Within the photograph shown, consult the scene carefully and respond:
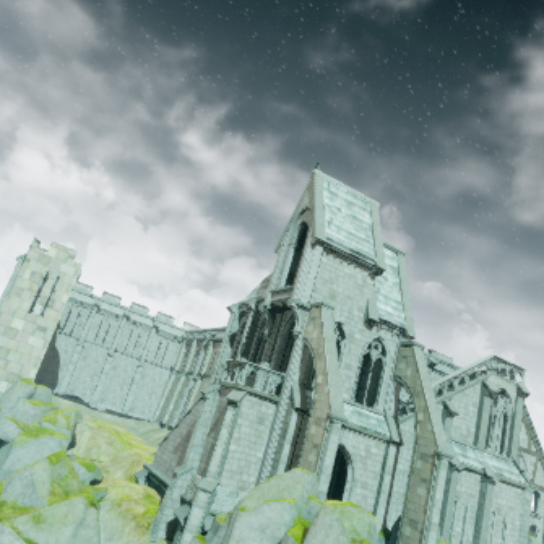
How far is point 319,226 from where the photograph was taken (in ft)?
104

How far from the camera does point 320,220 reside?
32183 millimetres

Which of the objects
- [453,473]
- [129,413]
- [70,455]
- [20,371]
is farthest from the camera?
[129,413]

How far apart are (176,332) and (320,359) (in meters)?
39.3

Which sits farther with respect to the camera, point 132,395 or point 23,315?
point 132,395

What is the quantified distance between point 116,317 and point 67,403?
10.9 metres

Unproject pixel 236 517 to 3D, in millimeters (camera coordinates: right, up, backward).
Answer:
(-1541, -10486, -22758)

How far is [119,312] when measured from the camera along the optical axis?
61.5 meters

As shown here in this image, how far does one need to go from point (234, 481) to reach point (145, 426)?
31888mm

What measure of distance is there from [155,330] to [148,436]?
45.8 feet

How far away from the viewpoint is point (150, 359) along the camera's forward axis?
62.5 meters

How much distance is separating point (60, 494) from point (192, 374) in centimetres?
3088

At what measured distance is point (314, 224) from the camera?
31784mm

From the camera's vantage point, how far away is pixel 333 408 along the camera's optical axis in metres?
25.4

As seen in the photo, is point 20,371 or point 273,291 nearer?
point 273,291

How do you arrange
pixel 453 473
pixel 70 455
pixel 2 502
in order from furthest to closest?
pixel 70 455, pixel 453 473, pixel 2 502

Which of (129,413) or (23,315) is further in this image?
(129,413)

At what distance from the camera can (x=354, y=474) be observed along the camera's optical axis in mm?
30075

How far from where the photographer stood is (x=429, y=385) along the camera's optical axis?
30.9 m

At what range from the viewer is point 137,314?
62.3m

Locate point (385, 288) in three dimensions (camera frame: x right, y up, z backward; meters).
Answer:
(7.55, -1.16, -34.94)

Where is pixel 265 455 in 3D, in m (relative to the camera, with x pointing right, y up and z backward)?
(-0.37, -9.97, -28.71)

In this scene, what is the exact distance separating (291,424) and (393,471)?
24.1 ft
